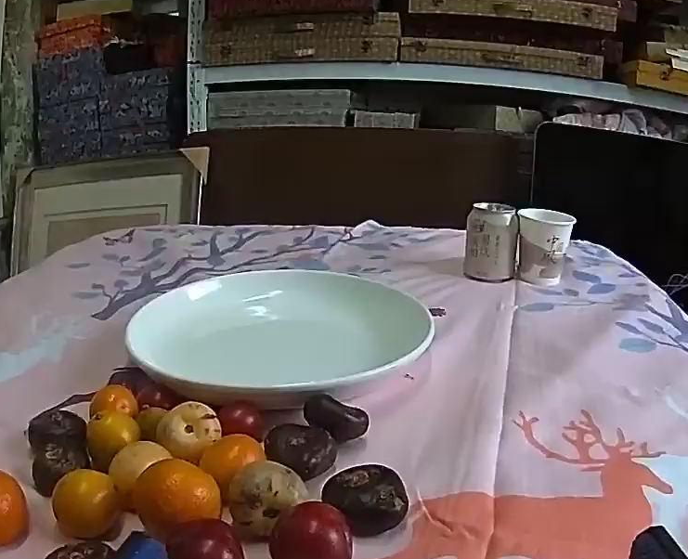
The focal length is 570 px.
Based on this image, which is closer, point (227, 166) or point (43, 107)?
point (227, 166)

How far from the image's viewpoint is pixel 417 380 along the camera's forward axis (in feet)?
1.45

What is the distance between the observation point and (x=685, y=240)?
1265 mm

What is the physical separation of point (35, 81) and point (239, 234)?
1.30m

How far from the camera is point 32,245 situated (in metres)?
1.57

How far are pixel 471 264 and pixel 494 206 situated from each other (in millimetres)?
81

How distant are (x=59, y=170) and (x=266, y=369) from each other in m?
1.45

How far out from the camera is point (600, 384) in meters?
0.41

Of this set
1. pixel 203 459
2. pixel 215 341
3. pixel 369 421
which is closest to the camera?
pixel 203 459

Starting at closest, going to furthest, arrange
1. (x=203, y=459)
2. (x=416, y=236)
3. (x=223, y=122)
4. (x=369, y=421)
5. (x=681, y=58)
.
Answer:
(x=203, y=459) → (x=369, y=421) → (x=416, y=236) → (x=681, y=58) → (x=223, y=122)

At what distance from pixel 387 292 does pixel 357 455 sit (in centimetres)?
22.7

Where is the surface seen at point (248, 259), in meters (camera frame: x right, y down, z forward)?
(-0.130, -0.029, 0.777)

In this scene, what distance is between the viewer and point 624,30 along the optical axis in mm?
1375

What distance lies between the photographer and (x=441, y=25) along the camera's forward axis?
55.00 inches

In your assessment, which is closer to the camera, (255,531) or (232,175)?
(255,531)

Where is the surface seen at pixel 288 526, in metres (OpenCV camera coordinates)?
(-0.027, 0.109, 0.238)

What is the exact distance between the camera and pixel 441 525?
0.27 metres

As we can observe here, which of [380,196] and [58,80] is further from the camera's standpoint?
[58,80]

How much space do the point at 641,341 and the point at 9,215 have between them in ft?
5.87

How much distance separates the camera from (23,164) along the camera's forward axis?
5.475 feet

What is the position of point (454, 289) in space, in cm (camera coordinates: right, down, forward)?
(12.8, 1.0, 66.0)

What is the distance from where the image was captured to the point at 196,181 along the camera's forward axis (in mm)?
1502

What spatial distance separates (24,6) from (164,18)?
53.7 centimetres
